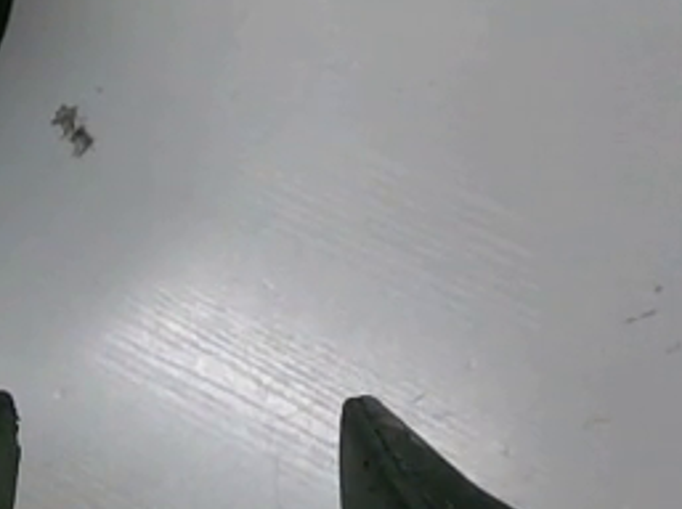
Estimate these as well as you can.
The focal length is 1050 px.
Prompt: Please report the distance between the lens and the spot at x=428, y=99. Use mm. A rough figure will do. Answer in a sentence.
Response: The spot at x=428, y=99 has a depth from the camera of 420 millimetres.

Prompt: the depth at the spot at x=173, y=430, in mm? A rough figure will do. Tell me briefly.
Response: The spot at x=173, y=430 sits 409 millimetres from the camera.

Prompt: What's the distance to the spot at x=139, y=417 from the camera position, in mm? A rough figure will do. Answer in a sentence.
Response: Judging by eye, the spot at x=139, y=417 is 415 millimetres from the camera.

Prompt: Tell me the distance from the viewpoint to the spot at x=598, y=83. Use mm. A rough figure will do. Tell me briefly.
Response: The spot at x=598, y=83 sits 400 millimetres from the camera.

